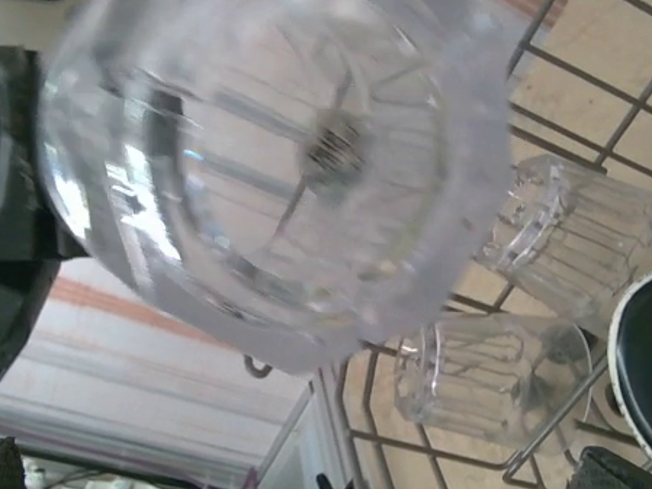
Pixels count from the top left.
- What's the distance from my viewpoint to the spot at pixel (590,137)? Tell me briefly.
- About 47.9 cm.
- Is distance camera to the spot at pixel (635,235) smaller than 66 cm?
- yes
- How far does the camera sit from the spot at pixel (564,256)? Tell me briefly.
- About 29.3 cm.
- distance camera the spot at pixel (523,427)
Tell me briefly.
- I'd estimate 32.8 cm.
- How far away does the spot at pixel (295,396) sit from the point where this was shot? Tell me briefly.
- 83.9 cm from the camera.
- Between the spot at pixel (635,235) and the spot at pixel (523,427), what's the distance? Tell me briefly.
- 12.2 cm or so.
